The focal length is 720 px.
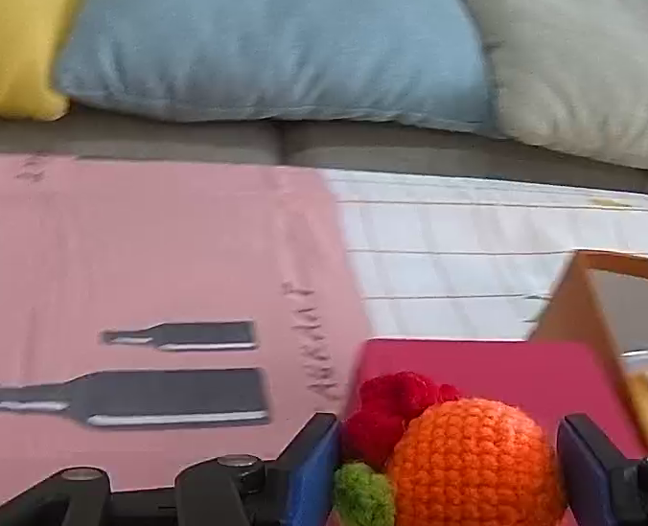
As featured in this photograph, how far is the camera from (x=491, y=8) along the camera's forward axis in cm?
73.1

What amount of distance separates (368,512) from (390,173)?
52.0 centimetres

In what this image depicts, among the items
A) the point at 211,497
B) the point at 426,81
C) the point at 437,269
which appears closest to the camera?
the point at 211,497

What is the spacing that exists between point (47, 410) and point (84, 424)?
0.024 m

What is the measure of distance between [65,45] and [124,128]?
0.092m

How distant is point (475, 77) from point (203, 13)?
267 mm

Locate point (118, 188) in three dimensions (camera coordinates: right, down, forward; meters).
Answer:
(-0.162, -0.057, 0.540)

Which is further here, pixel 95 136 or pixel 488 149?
pixel 488 149

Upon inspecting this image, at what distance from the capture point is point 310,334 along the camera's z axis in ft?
1.527

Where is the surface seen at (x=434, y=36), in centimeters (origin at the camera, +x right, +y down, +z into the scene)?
(10.3, -22.0, 66.3)

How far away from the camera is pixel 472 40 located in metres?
0.691

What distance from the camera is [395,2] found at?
0.672m

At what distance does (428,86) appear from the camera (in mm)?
647

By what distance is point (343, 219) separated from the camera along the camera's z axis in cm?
55.5

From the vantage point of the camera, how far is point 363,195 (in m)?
0.582

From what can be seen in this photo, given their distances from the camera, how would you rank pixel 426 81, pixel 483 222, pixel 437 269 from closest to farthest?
pixel 437 269 → pixel 483 222 → pixel 426 81

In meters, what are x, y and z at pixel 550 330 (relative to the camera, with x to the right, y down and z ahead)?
(0.135, 0.041, 0.410)

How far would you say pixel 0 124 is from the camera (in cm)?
57.9

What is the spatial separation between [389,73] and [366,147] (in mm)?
78

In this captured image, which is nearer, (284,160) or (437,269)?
(437,269)

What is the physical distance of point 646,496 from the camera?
94 millimetres

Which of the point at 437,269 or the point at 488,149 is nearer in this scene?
the point at 437,269

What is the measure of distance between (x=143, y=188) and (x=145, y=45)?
0.425 feet
